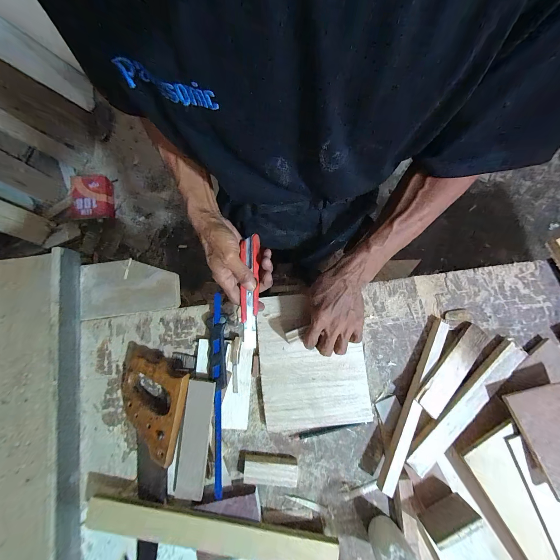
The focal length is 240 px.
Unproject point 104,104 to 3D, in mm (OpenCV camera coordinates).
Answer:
(-1138, -1138, 1550)

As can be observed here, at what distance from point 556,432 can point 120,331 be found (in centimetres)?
68.8

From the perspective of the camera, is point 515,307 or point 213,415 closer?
point 213,415

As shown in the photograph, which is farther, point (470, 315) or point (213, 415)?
point (470, 315)

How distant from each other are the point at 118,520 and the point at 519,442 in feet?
1.956

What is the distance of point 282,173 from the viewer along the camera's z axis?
26.5 cm

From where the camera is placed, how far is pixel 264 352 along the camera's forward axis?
15.70 inches

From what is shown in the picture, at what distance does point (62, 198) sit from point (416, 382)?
1907 millimetres

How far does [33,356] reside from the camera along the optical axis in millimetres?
403

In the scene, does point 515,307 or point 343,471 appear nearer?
point 343,471

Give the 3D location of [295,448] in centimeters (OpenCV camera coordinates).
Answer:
(2.5, 27.5, 39.0)

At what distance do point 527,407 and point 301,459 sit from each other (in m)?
0.350

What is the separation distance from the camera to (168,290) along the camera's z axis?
43.1 centimetres

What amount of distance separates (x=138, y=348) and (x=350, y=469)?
0.405 meters

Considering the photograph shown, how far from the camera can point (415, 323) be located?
1.386ft

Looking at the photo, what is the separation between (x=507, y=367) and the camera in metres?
0.390

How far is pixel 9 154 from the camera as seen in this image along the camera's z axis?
1.316 metres

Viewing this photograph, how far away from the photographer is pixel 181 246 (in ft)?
4.402

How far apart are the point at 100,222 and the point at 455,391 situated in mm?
1632

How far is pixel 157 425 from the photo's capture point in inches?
14.36

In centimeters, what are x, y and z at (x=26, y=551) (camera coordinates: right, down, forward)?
(-38.2, 40.9, 36.0)
